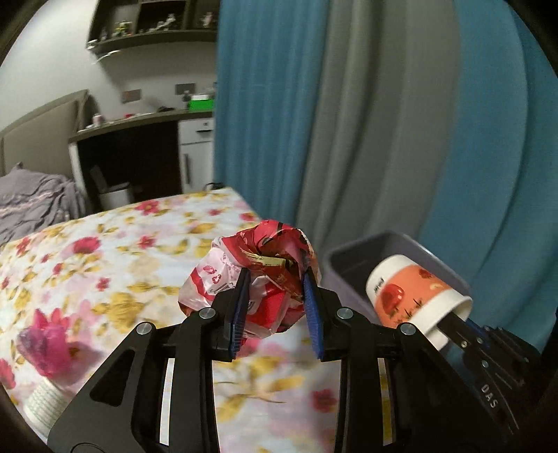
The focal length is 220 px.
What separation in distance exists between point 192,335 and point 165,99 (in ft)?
6.04

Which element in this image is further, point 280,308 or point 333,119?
point 333,119

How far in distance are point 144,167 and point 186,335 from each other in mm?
1546

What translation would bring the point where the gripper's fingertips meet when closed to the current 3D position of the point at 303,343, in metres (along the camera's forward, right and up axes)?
(0.098, 0.034, -0.114)

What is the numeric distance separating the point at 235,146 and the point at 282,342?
2.834ft

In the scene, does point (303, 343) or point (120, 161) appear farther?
point (120, 161)

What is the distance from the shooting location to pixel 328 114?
40.5 centimetres

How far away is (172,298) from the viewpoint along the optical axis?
0.853 feet

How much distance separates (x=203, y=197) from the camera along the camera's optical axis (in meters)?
0.51

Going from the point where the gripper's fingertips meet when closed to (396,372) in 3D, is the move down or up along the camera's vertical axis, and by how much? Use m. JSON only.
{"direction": "down", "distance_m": 0.017}

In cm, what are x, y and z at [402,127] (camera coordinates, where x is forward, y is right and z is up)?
(30.8, 22.8, 17.2)

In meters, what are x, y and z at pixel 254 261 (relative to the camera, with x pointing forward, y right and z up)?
(0.109, -0.012, -0.020)

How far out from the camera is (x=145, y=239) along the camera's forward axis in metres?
0.35

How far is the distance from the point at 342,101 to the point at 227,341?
42.4 cm

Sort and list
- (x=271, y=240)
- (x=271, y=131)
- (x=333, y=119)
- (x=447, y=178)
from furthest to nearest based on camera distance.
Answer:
(x=271, y=131)
(x=333, y=119)
(x=447, y=178)
(x=271, y=240)

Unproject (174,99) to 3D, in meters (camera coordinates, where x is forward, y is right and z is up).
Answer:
(1.363, -0.828, 0.997)

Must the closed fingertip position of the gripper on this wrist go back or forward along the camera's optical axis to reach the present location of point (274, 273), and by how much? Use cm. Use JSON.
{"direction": "back", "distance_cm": 2.1}

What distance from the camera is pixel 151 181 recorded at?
4.315 feet

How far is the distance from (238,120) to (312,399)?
3.082ft

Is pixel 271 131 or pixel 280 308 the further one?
pixel 271 131

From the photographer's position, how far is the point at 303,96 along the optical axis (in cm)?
42.6

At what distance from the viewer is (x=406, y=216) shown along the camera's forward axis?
382 millimetres

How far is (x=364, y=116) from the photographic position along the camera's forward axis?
1.154 ft

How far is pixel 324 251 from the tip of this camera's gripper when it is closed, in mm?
422

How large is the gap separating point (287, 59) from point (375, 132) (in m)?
0.34

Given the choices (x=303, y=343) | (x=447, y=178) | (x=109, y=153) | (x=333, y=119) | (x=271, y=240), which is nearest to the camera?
(x=271, y=240)

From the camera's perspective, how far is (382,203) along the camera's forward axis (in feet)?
1.31
